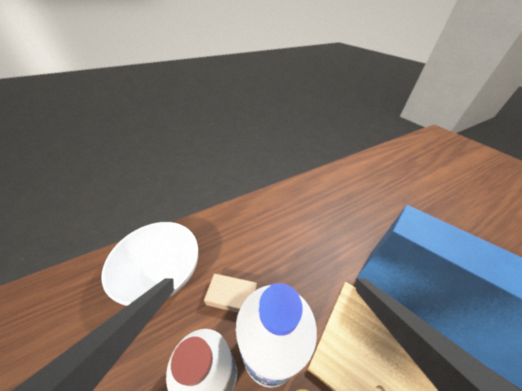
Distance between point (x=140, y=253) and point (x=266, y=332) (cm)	26.8
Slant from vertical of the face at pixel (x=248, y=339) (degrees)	33
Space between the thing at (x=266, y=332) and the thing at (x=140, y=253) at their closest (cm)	9.7
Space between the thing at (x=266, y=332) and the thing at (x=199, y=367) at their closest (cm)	0.9
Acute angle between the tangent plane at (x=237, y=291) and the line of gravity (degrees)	90
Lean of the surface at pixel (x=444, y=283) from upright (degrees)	0
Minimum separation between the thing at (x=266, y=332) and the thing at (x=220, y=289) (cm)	1.2
